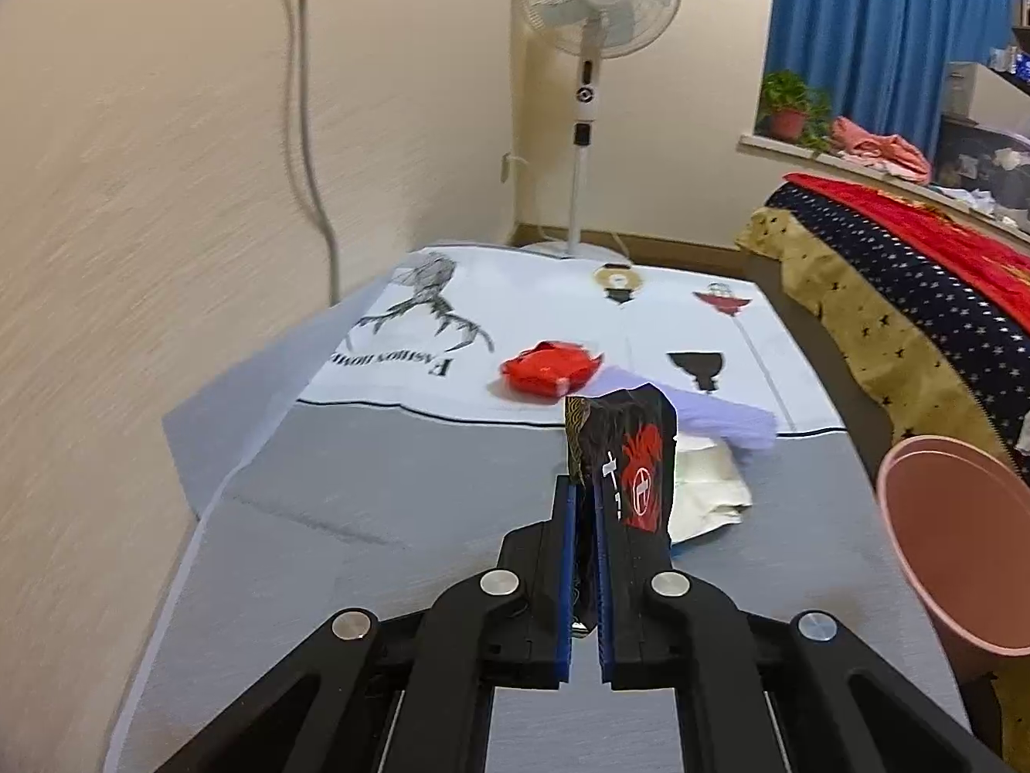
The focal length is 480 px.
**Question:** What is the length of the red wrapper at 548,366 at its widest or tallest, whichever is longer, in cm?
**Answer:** approx. 7.9 cm

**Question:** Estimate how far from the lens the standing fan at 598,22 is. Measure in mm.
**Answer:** approx. 1012 mm

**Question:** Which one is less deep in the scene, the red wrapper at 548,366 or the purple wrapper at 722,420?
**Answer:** the purple wrapper

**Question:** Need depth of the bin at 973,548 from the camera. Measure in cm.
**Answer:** approx. 36.6 cm

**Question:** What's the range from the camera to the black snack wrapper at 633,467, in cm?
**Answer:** approx. 14.0 cm

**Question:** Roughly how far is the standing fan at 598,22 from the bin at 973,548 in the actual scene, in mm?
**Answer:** approx. 1346 mm

